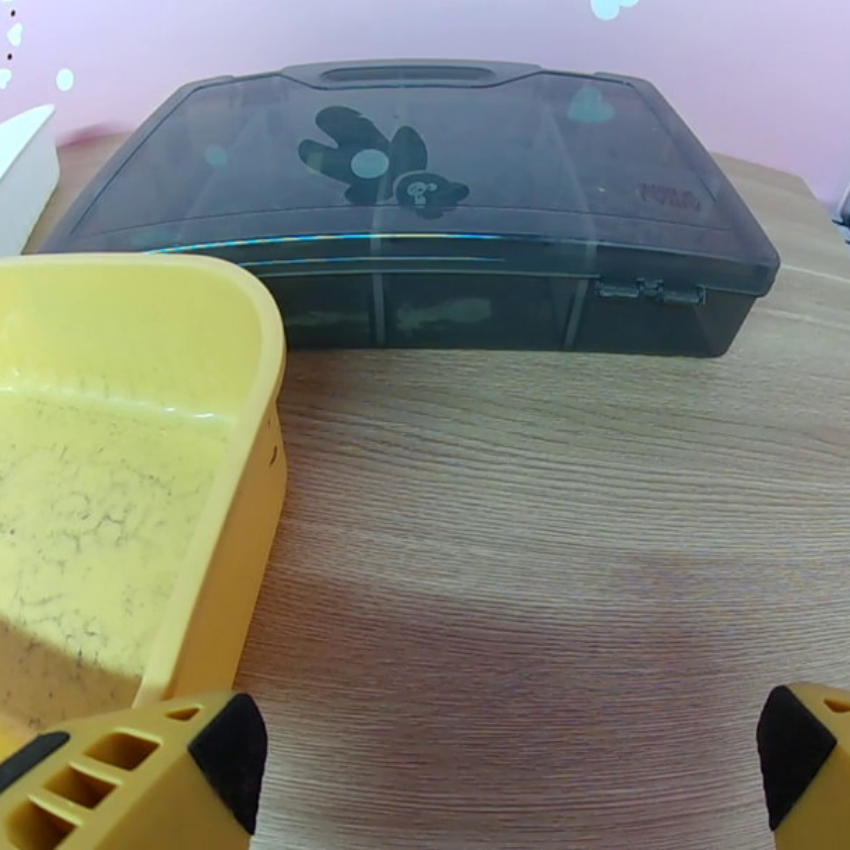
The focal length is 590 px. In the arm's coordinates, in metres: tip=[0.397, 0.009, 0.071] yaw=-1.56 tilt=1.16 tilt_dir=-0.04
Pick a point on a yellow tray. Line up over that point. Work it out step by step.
Yellow tray: pixel (106, 470)
Going straight down, the gripper lands at: (486, 771)
Error right in the picture: about -0.140 m
Error up in the picture: about 0.084 m
Picture right, in the arm's axes = (cos(yaw), sin(yaw)) = (cos(-1.56), sin(-1.56)) = (0.011, -1.000)
Picture up, in the arm's axes = (-sin(yaw), cos(yaw)) = (1.000, 0.011)
Move = error right * picture right + error up * picture up = -0.140 * (0.011, -1.000) + 0.084 * (1.000, 0.011) = (0.082, 0.141) m
New position = tip + move = (0.397, 0.009) + (0.082, 0.141) = (0.479, 0.150) m
Distance to move = sqrt(0.082^2 + 0.141^2) = 0.163 m
Already lined up (within 0.02 m)? 0.163 >= 0.02, so no
